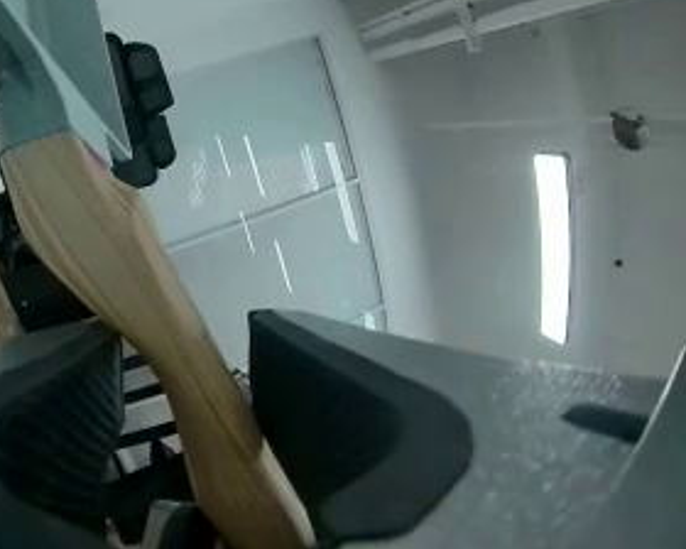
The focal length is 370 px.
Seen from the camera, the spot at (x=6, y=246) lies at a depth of one hundred sixty-two centimetres.
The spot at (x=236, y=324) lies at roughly two hundred ninety centimetres from the camera.
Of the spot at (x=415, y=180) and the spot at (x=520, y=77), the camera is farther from the spot at (x=415, y=180).
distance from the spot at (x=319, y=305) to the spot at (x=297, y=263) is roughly forty-four centimetres
